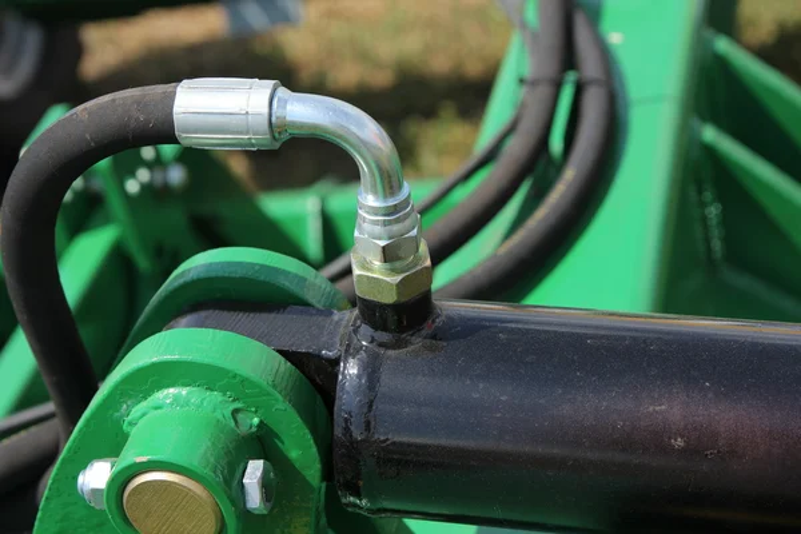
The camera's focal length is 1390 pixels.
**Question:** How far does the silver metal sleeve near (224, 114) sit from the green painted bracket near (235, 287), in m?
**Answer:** approx. 0.091 metres

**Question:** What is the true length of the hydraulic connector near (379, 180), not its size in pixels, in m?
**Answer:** approx. 0.108 metres

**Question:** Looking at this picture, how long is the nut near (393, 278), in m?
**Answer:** approx. 0.028 metres

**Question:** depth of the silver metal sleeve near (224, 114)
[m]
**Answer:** approx. 0.478 metres

